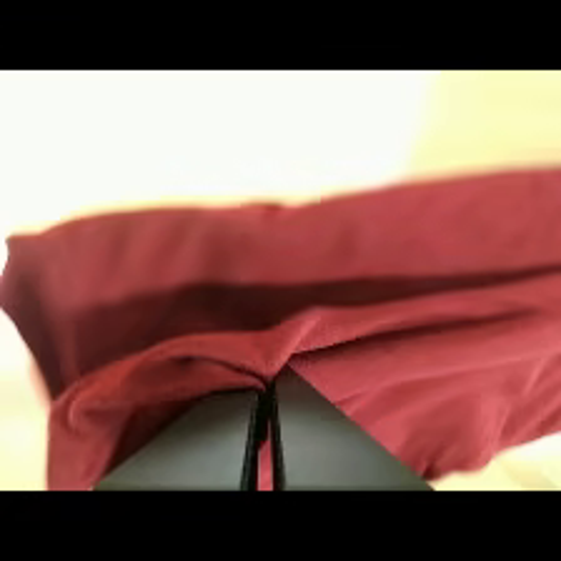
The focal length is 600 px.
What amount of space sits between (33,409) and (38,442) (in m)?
0.015

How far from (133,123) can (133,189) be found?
0.021 meters

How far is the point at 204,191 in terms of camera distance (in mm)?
207

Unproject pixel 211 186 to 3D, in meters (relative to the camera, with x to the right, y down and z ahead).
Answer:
(-0.017, -0.036, 0.207)

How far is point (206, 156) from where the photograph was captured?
20.2 cm

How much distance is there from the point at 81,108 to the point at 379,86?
10.4cm

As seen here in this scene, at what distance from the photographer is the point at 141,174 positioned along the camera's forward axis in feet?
0.644

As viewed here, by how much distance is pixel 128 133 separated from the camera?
190mm

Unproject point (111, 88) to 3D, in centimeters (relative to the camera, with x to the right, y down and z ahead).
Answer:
(-4.6, -6.1, 18.3)

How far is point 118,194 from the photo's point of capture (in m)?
0.197

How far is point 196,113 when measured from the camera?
0.195 meters

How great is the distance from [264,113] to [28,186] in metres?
0.080

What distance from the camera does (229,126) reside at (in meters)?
0.201

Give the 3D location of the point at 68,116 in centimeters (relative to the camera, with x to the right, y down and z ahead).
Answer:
(-5.8, -5.3, 18.1)

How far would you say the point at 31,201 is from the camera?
18.7 cm

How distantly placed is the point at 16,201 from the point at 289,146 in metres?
0.092

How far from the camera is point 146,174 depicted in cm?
19.7
